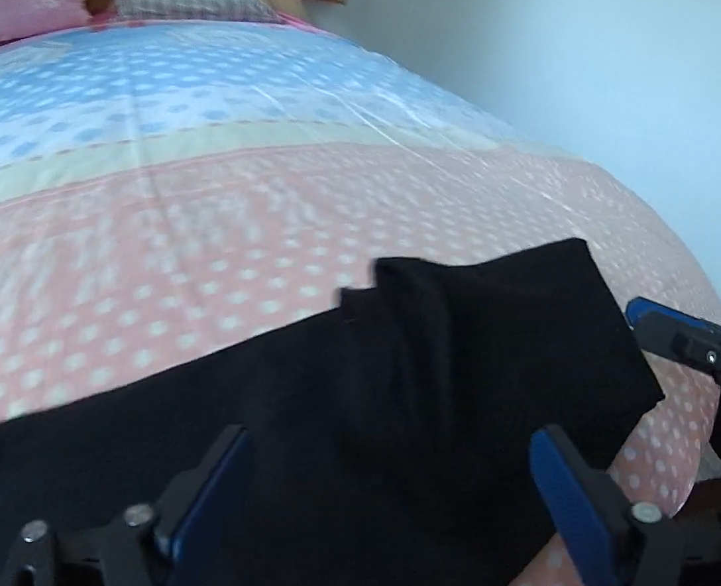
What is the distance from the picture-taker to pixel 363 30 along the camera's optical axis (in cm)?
182.5

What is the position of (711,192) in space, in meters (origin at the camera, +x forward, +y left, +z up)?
(0.955, -1.169, 0.373)

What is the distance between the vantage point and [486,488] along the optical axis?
15.4 cm

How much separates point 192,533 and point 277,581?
0.221ft

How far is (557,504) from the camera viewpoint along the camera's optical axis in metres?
0.080

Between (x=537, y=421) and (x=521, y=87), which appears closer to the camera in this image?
(x=537, y=421)

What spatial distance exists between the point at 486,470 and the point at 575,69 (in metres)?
1.685

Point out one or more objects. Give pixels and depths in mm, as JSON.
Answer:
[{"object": "black pants", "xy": [284, 400], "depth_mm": 166}, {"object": "bed", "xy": [203, 215], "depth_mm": 267}]

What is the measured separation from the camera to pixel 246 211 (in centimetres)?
27.9

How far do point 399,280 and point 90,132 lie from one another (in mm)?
358

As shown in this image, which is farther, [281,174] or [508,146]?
[508,146]

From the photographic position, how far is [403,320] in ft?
0.684

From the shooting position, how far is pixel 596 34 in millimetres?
1140

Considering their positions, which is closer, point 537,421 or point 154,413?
point 154,413

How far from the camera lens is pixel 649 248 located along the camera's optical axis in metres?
0.434

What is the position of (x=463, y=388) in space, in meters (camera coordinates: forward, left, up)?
(0.184, -0.049, -0.045)

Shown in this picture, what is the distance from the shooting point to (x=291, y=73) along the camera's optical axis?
0.619 m

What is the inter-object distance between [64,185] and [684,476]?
495 mm
